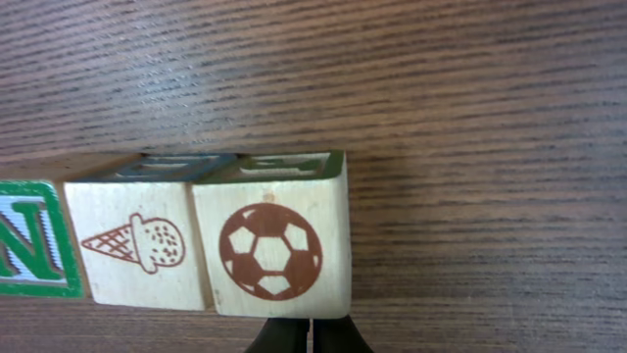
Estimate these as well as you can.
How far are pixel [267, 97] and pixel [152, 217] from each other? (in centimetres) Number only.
4.2
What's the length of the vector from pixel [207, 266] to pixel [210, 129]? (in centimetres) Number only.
4.1
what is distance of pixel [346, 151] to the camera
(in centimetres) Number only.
8.7
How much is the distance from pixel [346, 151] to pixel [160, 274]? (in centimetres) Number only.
5.4
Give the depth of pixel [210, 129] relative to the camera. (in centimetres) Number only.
9.1
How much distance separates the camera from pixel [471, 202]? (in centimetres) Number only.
8.6
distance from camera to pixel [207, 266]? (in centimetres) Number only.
6.7
